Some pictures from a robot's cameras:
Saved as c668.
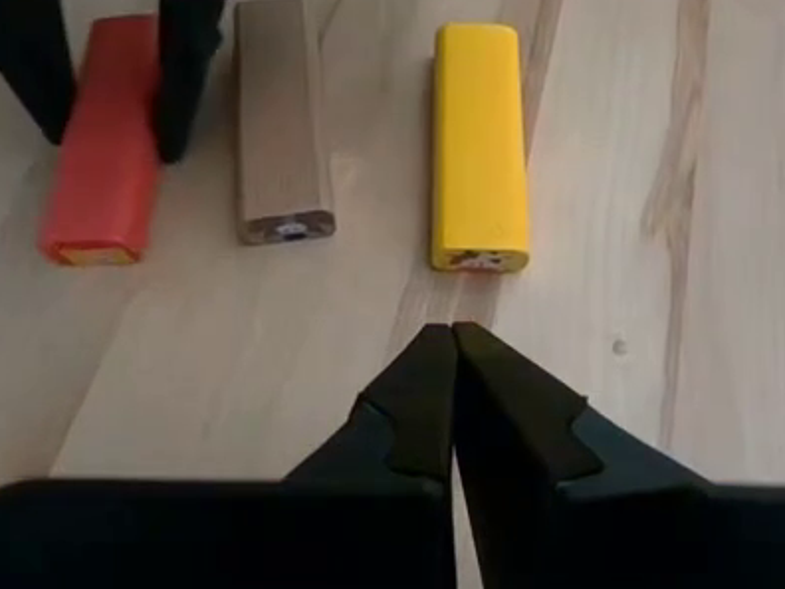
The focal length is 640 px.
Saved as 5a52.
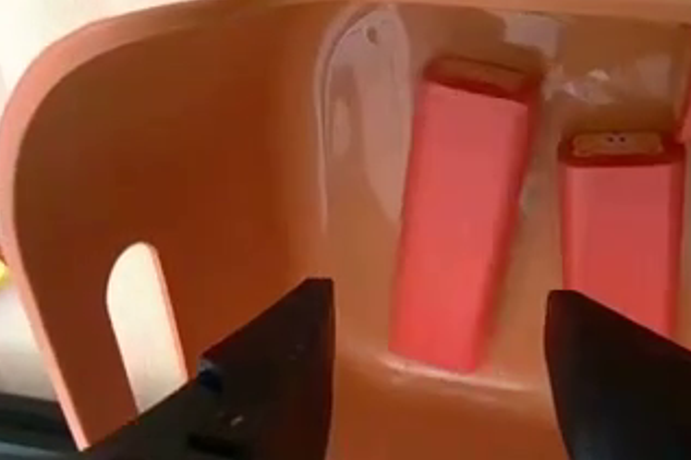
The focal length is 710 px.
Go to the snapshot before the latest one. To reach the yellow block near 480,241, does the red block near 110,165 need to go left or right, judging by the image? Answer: right
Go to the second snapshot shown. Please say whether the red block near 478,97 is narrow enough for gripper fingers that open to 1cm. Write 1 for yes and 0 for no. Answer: 0
